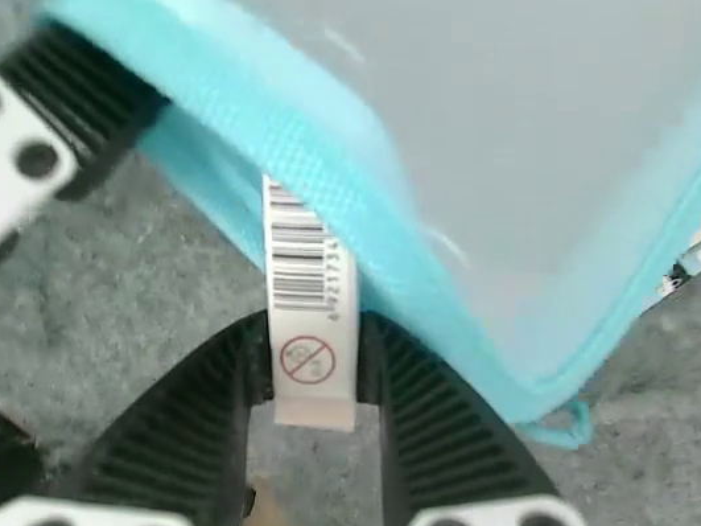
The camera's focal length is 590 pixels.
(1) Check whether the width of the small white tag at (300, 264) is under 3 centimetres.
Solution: yes
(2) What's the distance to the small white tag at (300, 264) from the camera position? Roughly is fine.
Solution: Approximately 11 centimetres.
